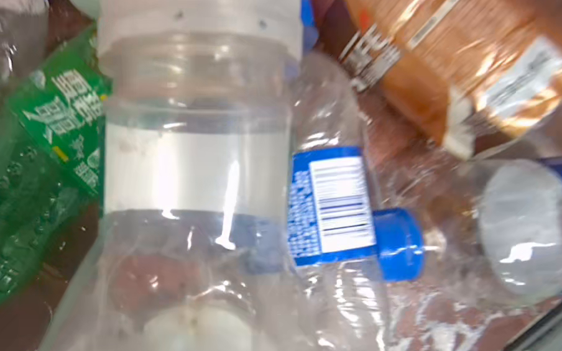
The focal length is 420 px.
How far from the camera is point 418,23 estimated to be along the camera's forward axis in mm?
188

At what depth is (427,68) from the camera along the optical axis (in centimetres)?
19.3

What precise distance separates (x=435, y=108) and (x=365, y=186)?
0.046 meters

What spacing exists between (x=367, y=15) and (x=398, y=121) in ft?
0.216

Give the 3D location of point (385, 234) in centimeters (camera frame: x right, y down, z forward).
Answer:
(4.1, 2.4, 19.2)

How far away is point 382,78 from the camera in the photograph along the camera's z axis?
8.10 inches

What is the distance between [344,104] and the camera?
18.4cm

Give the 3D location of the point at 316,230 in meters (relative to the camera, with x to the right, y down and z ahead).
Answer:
(0.012, 0.020, 0.167)

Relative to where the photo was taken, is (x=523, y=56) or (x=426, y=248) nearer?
(x=523, y=56)

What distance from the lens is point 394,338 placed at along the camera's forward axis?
0.758ft

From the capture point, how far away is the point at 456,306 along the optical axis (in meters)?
0.242

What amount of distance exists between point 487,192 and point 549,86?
0.136 ft

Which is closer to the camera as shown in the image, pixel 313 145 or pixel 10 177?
pixel 10 177

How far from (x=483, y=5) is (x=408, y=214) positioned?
8.0 cm

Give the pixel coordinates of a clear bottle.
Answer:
(188, 237)

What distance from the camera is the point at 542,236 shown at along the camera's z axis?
0.626ft

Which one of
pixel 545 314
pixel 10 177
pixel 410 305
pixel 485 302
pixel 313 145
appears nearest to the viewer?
pixel 10 177

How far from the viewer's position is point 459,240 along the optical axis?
0.661ft
